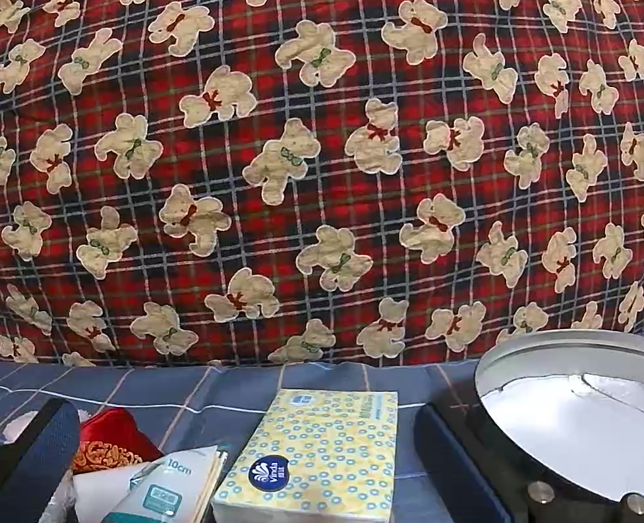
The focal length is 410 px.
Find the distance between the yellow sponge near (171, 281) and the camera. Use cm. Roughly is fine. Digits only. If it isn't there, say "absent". absent
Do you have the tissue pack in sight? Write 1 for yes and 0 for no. 1
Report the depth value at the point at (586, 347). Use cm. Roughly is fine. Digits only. 35
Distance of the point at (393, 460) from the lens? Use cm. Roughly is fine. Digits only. 21
